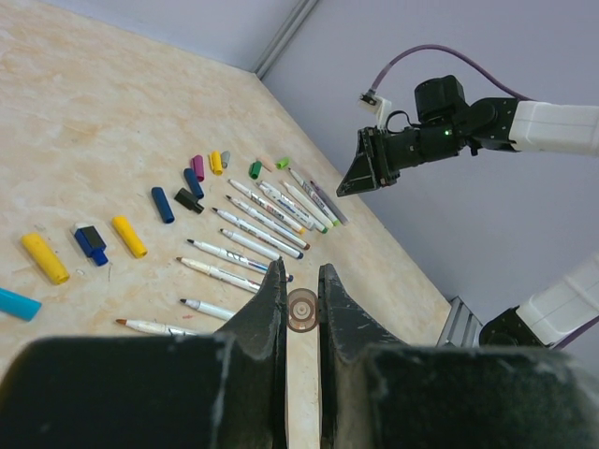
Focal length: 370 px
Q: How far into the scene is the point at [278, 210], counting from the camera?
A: Approximately 52.2 cm.
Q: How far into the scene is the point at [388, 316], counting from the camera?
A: Approximately 55.3 cm.
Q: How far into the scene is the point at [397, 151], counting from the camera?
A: Approximately 57.4 cm.
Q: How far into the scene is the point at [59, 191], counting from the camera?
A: Approximately 31.4 cm.
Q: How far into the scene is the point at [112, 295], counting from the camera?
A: Approximately 28.5 cm.
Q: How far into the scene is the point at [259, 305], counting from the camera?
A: Approximately 9.8 cm.
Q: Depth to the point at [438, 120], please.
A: Approximately 55.2 cm.
